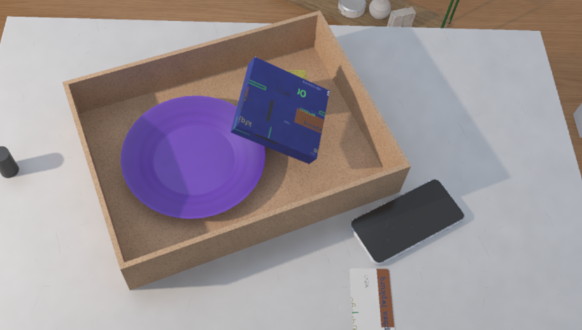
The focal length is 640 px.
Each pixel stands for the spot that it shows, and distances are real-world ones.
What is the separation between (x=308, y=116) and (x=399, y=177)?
0.153 meters

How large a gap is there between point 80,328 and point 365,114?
48.7 centimetres

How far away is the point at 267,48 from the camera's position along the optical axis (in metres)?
1.017

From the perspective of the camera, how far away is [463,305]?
85.3 cm

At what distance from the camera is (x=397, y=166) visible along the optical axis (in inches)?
34.15

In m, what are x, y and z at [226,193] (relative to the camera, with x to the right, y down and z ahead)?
(-0.090, 0.039, 0.900)

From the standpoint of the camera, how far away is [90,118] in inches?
37.82

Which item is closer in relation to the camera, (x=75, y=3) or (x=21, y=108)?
(x=21, y=108)

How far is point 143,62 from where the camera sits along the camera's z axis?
0.930 metres

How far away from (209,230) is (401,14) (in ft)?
4.133

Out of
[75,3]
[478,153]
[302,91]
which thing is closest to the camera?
[302,91]

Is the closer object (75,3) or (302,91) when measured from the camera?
(302,91)

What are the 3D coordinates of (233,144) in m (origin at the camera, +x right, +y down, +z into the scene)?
(-0.085, -0.030, 0.947)

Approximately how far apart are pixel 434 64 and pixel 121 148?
517mm

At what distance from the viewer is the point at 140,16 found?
1994 mm

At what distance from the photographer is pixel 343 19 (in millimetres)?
2016

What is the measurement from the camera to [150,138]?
0.939 m

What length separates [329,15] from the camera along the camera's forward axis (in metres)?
2.021

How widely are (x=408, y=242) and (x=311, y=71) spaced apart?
32.2 centimetres

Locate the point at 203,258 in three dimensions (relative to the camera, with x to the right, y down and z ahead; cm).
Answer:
(-11.5, 12.2, 84.4)

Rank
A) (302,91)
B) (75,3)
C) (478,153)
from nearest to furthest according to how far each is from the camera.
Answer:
(302,91) → (478,153) → (75,3)

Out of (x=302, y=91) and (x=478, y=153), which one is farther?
(x=478, y=153)

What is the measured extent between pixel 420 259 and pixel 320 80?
0.328 metres
